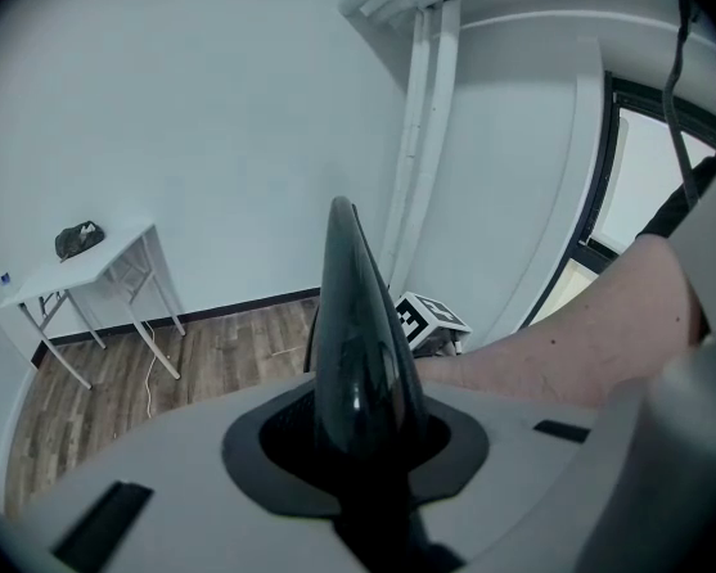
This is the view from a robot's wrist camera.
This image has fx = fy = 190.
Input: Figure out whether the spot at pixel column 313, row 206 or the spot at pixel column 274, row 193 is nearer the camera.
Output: The spot at pixel column 274, row 193
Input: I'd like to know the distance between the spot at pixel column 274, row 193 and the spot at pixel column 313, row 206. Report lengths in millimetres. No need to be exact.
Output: Around 260 mm
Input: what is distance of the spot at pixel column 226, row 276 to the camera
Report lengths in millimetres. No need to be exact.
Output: Around 1154 mm
